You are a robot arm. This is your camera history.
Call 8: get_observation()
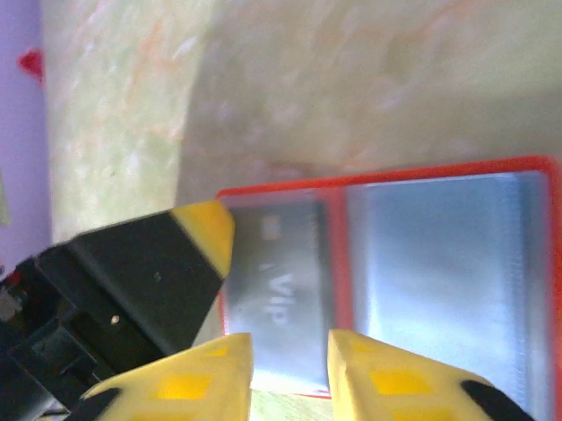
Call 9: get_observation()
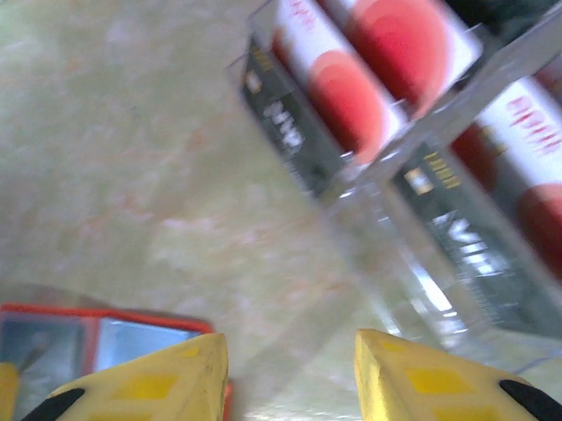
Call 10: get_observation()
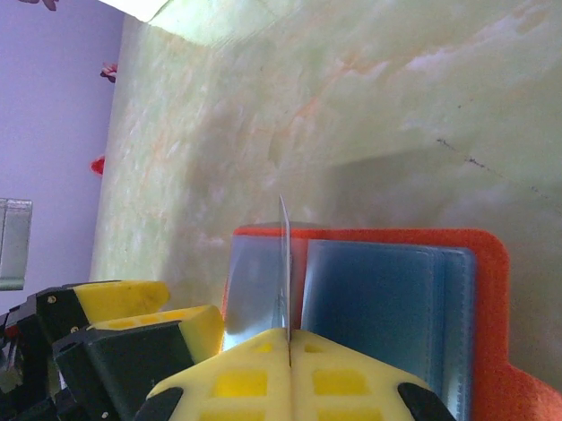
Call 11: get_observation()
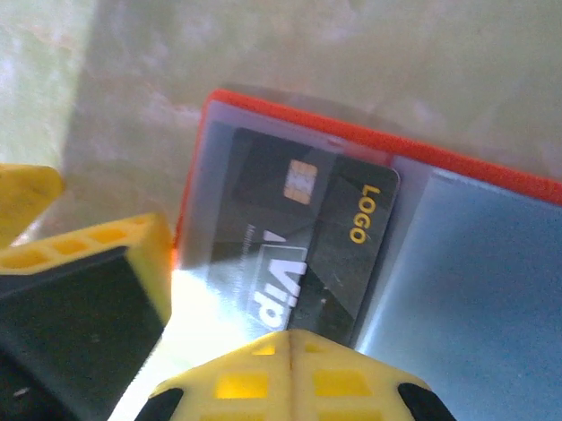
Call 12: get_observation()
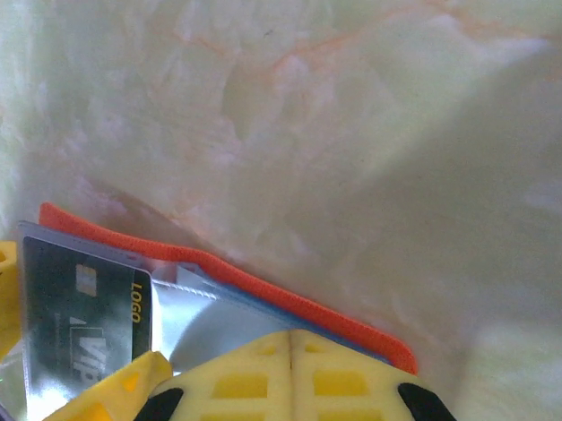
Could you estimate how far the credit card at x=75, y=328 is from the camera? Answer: 133 mm
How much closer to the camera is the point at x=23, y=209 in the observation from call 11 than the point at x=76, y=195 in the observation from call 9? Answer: 65 mm
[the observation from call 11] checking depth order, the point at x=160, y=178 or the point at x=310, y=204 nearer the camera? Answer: the point at x=310, y=204
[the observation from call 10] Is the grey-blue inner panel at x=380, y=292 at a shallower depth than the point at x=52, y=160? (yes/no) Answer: yes
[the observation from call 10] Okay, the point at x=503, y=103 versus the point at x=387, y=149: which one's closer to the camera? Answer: the point at x=503, y=103
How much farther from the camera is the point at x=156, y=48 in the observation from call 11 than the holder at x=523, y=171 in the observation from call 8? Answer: 27 mm
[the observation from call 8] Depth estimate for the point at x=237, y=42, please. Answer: 200 mm
